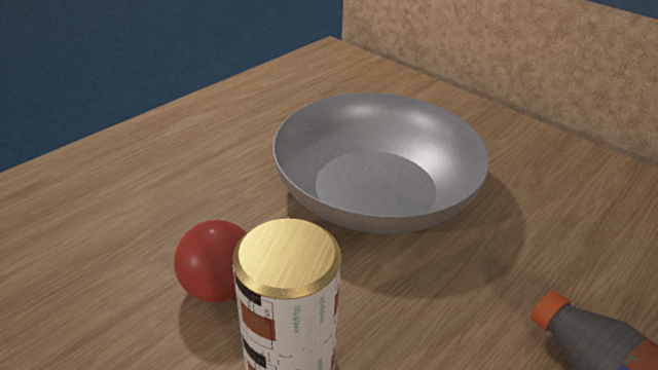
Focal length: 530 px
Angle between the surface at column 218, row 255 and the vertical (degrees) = 53 degrees
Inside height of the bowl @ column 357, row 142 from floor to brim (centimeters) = 5cm
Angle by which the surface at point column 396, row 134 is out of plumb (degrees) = 51 degrees
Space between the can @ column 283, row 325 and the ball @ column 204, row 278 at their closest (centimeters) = 3cm
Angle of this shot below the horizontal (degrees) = 39 degrees
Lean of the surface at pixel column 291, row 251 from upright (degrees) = 90 degrees
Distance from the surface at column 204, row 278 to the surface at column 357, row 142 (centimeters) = 28cm
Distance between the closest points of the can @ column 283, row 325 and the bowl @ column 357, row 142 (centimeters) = 9cm
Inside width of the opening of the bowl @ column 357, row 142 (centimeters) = 21cm
